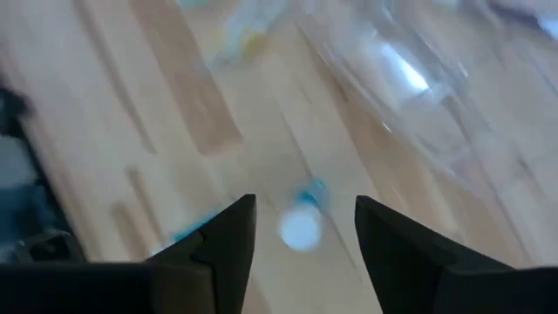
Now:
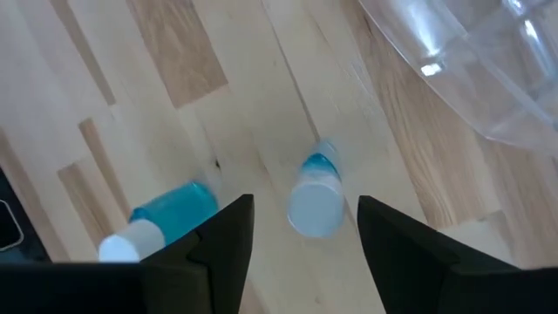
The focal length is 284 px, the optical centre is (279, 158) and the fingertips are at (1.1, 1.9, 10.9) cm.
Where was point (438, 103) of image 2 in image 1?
[399, 148]
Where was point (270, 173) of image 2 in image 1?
[274, 204]
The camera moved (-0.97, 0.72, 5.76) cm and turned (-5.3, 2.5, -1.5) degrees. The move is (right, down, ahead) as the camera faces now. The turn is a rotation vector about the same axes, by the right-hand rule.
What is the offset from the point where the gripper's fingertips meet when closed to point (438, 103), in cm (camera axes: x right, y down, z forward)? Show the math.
Same point in image 1: (399, 148)
Lens distortion: small
Corrected for the turn = (399, 148) rotated by (5.3, -2.5, 1.5) degrees = (386, 125)
Shift in x = 386 - 438 = -52 px
Pixels from centre = 386 - 279 = 107 px
Depth = (focal length · move right - pixels from centre · move ahead) / shift = (284 · (-0.97) - 107 · 5.76) / (-52) = (-275.48 - 616.32) / (-52) = -891.8 / (-52) = 17.1 cm
Right of the camera = (x - centre x) · depth / focal length = (438 - 279) · 17.1 / 284 = 9.6 cm
Down from the camera = (y - centre y) · depth / focal length = (103 - 158) · 17.1 / 284 = -3.3 cm
Offset = (right, down, depth) - fingertips = (9.6, -3.3, 17.1) - (1.1, 1.9, 10.9) = (8.5, -5.2, 6.2) cm
Between the fingers? no
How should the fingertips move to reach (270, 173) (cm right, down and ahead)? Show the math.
Same point in image 1: (274, 204)
Lens distortion: small
Corrected for the turn = (274, 204) rotated by (5.3, -2.5, 1.5) degrees = (261, 177)
Shift in x = 261 - 270 = -9 px, too small to triangulate
Estimated depth ≈ 20.3 cm
Right of the camera = (x - centre x) · depth / focal length = (270 - 279) · 20.3 / 284 = -0.6 cm
Down from the camera = (y - centre y) · depth / focal length = (173 - 158) · 20.3 / 284 = 1.1 cm
Offset = (right, down, depth) - fingertips = (-0.6, 1.1, 20.3) - (1.1, 1.9, 10.9) = (-1.7, -0.8, 9.4) cm
Between the fingers? no
